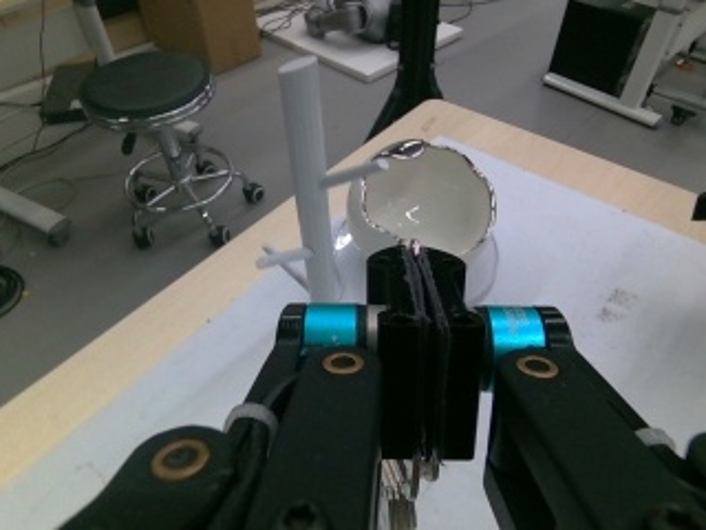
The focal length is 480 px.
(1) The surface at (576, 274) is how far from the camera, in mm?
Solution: roughly 478 millimeters
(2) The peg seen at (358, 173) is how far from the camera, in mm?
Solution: roughly 261 millimeters
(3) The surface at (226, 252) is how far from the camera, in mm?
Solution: roughly 534 millimeters
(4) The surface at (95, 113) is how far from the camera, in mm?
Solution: roughly 1114 millimeters
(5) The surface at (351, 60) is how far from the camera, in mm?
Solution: roughly 2136 millimeters
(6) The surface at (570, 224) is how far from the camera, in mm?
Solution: roughly 528 millimeters
